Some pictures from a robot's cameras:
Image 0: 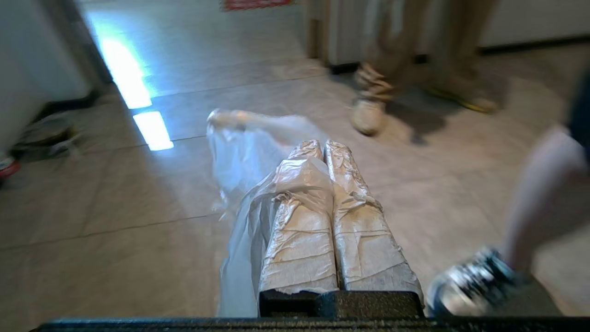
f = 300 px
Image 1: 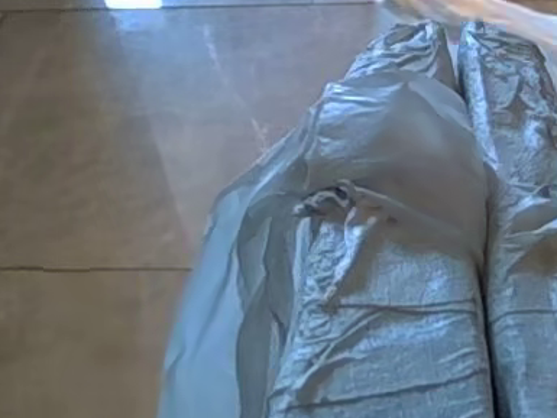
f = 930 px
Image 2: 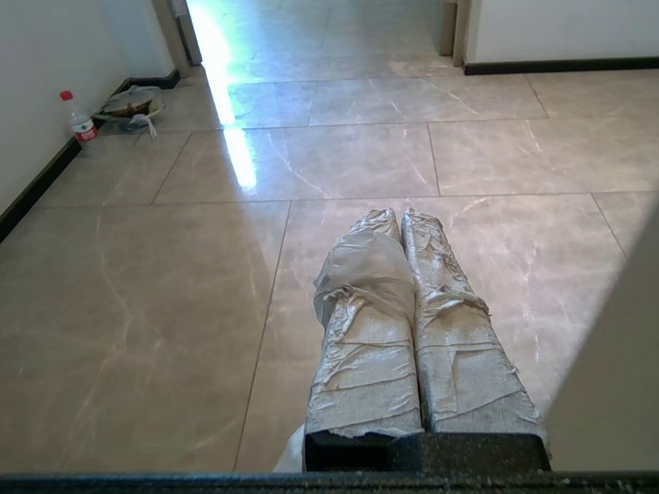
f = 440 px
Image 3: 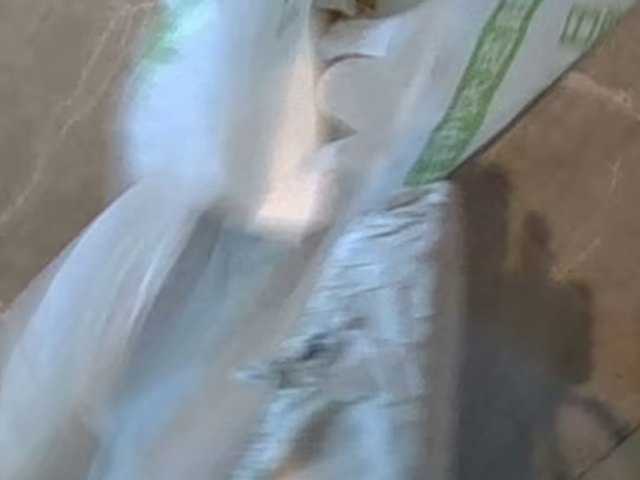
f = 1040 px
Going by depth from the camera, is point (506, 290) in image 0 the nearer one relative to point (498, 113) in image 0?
Yes
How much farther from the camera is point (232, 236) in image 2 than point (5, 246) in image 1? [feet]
0.5 feet
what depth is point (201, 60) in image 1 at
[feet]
3.8 feet
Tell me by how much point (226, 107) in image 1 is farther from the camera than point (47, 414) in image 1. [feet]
0.7 feet
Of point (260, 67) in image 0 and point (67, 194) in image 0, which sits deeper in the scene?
Point (260, 67) in image 0
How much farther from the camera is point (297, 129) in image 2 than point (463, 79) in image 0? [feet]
0.9 feet
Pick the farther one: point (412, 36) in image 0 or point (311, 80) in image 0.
Point (311, 80) in image 0
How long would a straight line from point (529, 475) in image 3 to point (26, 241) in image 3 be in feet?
0.9 feet
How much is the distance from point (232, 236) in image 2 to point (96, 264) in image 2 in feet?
1.1 feet
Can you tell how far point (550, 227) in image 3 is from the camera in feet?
1.8 feet
